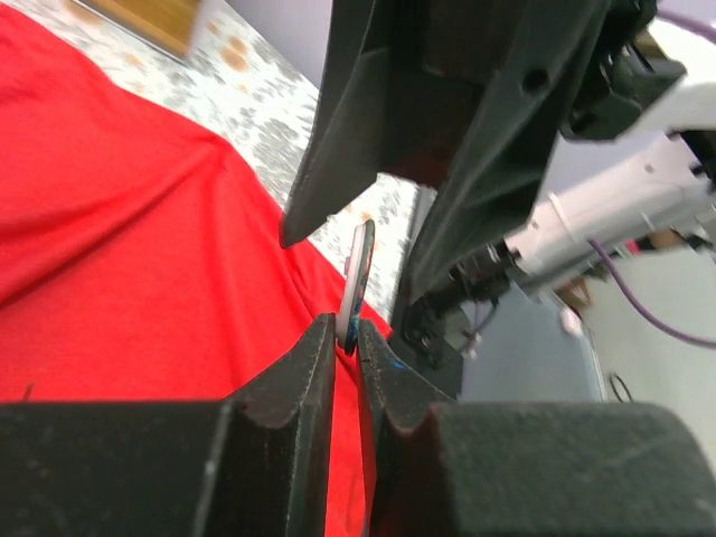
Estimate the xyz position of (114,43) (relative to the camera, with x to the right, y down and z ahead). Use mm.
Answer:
(-249, -244, 460)

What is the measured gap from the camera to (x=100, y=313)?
0.319 meters

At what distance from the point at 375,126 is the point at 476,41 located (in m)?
0.052

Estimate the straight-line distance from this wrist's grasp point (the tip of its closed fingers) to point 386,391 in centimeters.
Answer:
6.7

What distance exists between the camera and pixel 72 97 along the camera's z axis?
1.278ft

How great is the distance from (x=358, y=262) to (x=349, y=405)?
1.058 feet

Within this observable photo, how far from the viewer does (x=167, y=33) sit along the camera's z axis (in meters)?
0.504

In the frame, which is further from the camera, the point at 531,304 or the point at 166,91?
the point at 531,304

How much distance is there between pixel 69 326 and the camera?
0.992ft

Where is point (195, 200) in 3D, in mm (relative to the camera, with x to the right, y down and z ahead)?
(-150, -70, 425)

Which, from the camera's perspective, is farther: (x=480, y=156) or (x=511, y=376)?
(x=511, y=376)

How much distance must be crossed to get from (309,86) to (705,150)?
20.48 inches

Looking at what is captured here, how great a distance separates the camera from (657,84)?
259 millimetres

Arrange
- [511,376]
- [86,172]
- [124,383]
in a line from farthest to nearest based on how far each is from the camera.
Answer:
1. [511,376]
2. [86,172]
3. [124,383]

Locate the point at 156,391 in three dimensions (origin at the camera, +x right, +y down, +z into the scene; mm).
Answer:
(-141, 86, 318)

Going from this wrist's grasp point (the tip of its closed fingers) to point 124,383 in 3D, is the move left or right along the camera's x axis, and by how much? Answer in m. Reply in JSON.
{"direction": "left", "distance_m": 0.157}

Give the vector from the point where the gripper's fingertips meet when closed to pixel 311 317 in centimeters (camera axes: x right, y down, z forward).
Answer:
(-3.7, 2.7, 29.9)

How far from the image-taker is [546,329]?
849mm

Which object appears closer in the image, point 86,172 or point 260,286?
point 86,172

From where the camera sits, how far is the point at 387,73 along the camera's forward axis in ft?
0.597

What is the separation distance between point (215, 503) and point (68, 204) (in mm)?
377

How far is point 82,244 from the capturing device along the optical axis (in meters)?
0.325

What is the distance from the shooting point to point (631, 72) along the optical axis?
0.799ft

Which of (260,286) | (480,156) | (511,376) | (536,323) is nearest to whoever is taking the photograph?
(480,156)

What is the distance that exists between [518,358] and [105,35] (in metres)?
0.712

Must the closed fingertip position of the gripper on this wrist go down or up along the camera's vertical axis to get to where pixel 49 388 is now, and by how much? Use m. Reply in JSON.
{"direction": "down", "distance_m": 0.056}

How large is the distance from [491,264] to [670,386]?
221.5 centimetres
